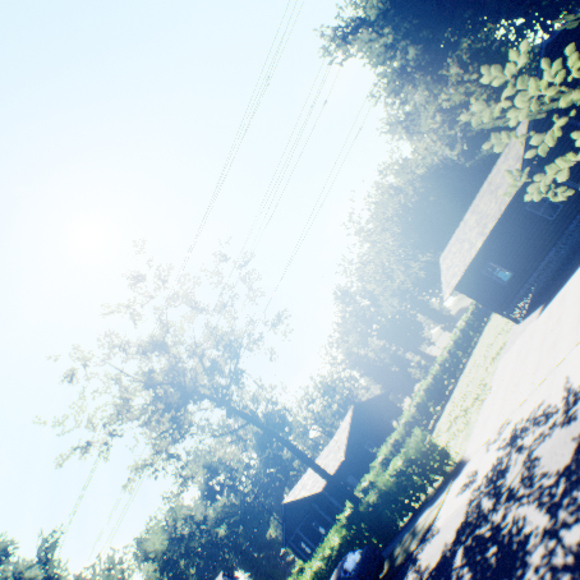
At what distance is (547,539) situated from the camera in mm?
9001

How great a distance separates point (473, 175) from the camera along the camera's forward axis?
50.5 meters

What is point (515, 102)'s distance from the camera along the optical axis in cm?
173

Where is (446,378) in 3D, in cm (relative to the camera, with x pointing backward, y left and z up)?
(-4455, -1563, -867)

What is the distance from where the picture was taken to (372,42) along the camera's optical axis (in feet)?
137

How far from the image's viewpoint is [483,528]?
40.9 ft

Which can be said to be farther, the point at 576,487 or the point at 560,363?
the point at 560,363

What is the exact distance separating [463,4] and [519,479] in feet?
150

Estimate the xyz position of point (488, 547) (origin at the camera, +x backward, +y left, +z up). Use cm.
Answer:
(-1137, -483, -628)

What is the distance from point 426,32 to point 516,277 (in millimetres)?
27890

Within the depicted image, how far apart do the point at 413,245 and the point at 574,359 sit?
42046mm

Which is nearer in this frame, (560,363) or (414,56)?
(560,363)

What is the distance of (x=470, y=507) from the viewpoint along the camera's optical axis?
47.7ft

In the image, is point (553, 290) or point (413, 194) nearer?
point (553, 290)

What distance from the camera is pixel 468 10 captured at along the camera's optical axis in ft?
148

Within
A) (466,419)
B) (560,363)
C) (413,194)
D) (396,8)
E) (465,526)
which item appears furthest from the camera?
(413,194)

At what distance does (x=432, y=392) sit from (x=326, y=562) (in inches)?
770

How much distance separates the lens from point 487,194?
1168 inches

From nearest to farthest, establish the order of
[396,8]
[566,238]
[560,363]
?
[560,363] < [566,238] < [396,8]

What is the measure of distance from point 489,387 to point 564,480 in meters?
15.2

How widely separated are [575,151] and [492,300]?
10.4m

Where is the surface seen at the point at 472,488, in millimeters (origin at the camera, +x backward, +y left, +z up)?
(-15652, -6193, -6754)

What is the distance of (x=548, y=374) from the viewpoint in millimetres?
15629
